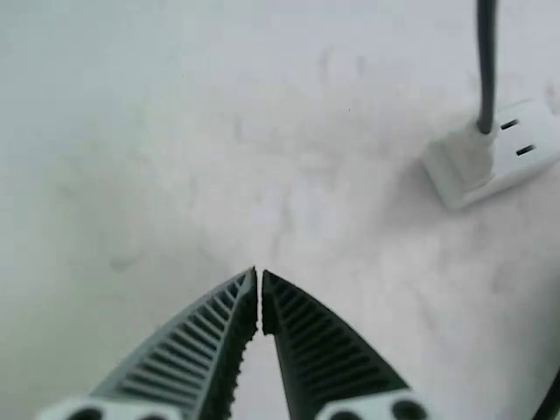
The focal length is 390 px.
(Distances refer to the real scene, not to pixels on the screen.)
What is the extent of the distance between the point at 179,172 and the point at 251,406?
0.11 meters

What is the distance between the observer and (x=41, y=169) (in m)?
0.21

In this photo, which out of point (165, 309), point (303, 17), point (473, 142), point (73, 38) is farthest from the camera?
point (73, 38)

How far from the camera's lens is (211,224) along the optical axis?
0.614 feet

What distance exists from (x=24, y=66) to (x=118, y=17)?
6.2cm

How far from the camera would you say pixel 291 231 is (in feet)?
0.59

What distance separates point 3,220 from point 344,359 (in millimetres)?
198

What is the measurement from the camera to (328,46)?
200mm

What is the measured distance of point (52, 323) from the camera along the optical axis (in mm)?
188

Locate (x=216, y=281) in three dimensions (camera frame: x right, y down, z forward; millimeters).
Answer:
(-29, 32, 180)

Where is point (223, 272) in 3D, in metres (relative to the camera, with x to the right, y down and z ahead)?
(-0.026, 0.028, 0.181)

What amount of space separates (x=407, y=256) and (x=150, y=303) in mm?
117

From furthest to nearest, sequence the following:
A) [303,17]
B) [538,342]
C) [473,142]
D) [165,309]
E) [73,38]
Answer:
[73,38] > [303,17] > [165,309] > [538,342] > [473,142]

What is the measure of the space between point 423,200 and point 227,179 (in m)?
0.09

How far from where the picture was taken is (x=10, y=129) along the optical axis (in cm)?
21.9

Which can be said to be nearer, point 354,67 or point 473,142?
point 473,142

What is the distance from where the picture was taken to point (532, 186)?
0.17 m

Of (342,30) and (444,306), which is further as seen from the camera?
(342,30)

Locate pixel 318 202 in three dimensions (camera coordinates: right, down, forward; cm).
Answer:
(1.8, -0.4, 18.1)

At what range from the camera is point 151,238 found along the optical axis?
0.624ft

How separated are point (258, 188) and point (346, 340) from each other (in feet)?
0.34

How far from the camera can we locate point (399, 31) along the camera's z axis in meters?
0.20

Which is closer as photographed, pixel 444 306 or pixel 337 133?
pixel 444 306
